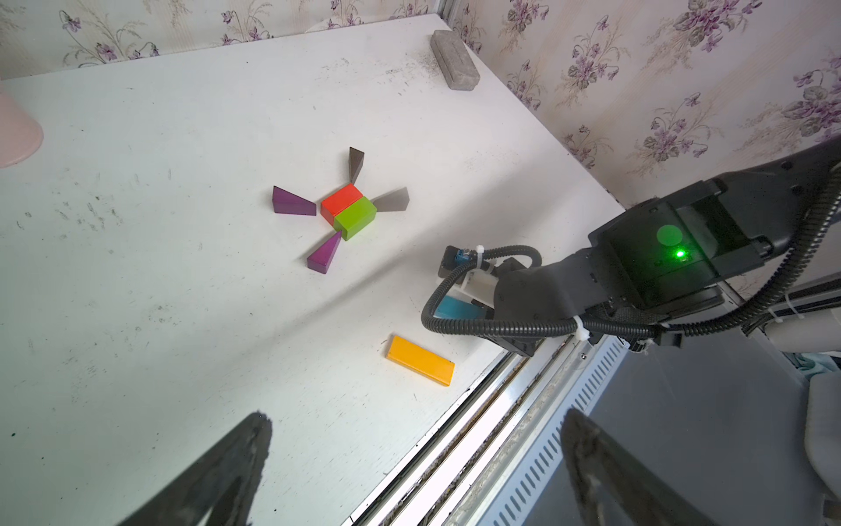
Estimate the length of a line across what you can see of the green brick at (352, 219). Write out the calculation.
True size ≈ 6.4 cm
Edges: (338, 231), (372, 204)
Size in the image = sqrt((372 - 338)^2 + (231 - 204)^2) = 43 px
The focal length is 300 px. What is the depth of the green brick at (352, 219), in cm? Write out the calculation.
Distance = focal length * true size / size in the image = 300 * 6.4 / 43 = 44.7 cm
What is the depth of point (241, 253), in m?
0.396
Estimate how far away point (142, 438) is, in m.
0.296
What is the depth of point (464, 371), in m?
0.416
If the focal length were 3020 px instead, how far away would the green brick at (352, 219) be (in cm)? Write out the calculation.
Distance = focal length * true size / size in the image = 3020 * 6.4 / 43 = 449.5 cm
